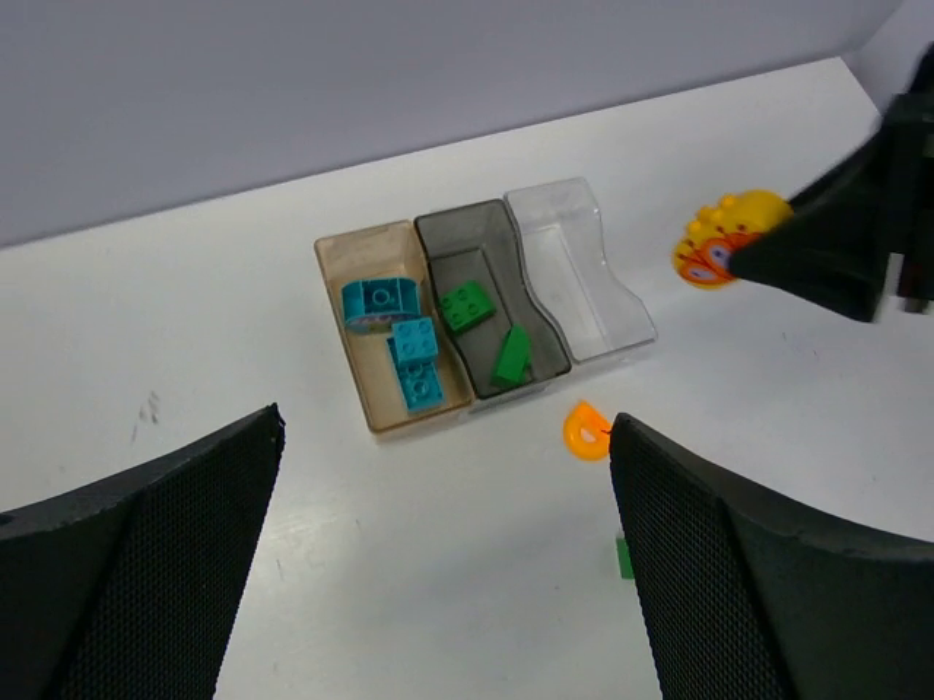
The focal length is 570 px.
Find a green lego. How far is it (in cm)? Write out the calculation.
Location: (464, 306)
Endpoints: (445, 319), (487, 294)
Apparent size = √((487 - 445)² + (319 - 294)²) = 49 px
Physical size ≈ 4.3 cm
Distance = focal length × physical size / apparent size = 570 × 4.3 / 49 = 50.0 cm
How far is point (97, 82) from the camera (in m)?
0.368
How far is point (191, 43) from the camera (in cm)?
36.8
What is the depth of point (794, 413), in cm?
53.1
